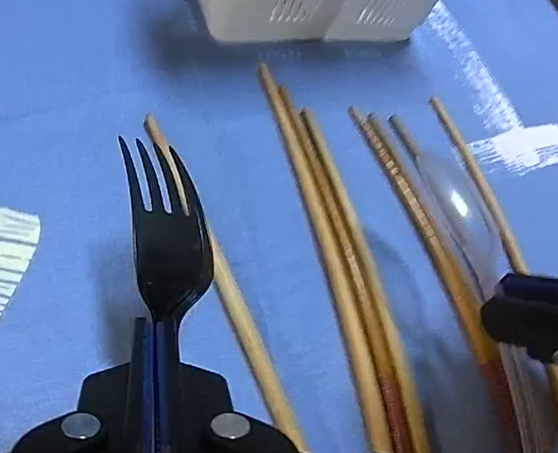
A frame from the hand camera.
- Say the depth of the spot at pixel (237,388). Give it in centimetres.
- 17.9 centimetres.
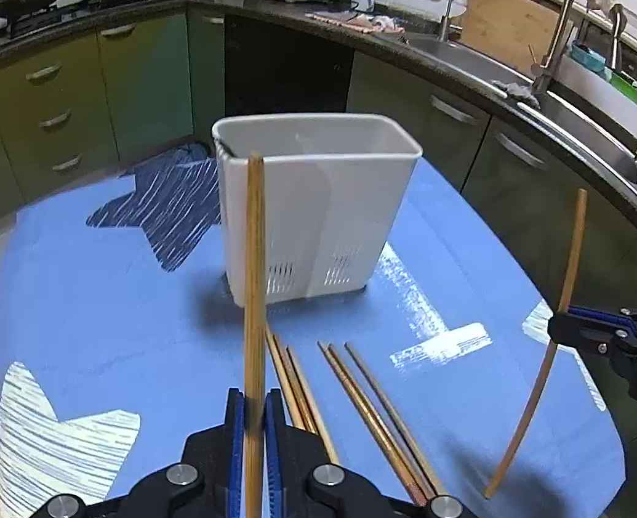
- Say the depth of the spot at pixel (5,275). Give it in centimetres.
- 31.8 centimetres.
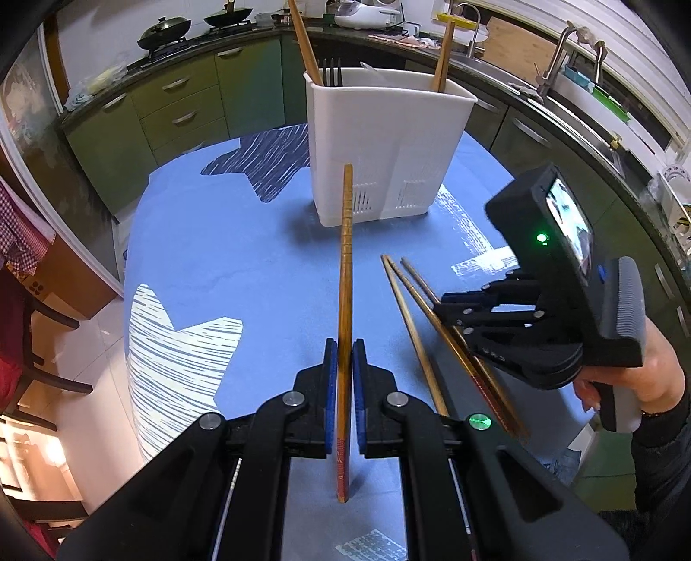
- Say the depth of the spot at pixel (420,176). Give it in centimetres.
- 24.6 centimetres.
